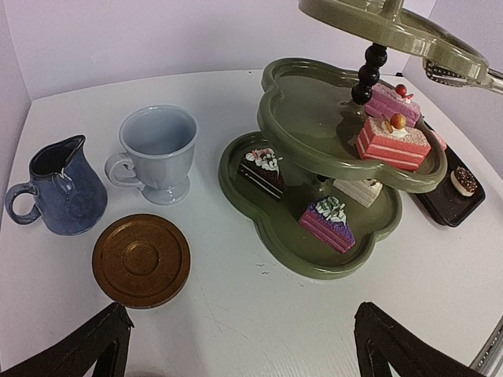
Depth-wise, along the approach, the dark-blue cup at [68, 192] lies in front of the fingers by 16 cm.
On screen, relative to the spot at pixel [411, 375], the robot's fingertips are higher.
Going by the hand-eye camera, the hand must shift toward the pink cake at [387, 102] up.
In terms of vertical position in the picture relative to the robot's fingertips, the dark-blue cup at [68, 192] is further up.
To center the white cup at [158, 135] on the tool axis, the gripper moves 11 cm left and 1 cm up.
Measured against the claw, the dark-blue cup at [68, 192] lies left.
